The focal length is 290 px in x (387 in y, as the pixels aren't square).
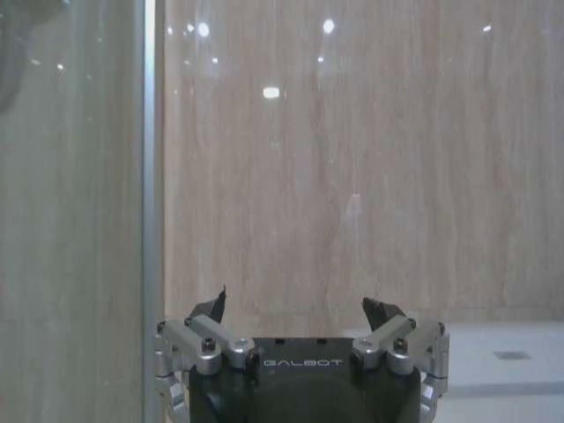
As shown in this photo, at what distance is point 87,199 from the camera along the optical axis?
618 millimetres

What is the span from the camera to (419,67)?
26.45 inches

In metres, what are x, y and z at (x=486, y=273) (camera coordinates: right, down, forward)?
(0.443, 0.097, 0.621)

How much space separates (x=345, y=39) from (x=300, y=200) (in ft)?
1.033

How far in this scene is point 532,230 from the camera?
625mm

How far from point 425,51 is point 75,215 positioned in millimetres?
844

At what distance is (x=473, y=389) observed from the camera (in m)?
0.296

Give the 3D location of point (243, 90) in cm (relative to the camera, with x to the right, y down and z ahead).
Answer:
(-9.5, -21.8, 66.7)

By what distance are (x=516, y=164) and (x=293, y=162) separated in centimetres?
50.7

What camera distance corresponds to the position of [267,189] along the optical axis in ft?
2.116

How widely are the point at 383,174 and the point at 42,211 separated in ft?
2.460

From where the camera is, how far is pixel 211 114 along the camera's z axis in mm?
660

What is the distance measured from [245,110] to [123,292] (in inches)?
15.39

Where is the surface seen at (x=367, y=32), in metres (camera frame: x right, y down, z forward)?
(0.202, -0.330, 0.685)

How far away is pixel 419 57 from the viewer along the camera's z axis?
0.675 metres

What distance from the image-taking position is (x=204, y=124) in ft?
2.154

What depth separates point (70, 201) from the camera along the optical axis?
0.618 m

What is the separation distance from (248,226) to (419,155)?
40.6 centimetres
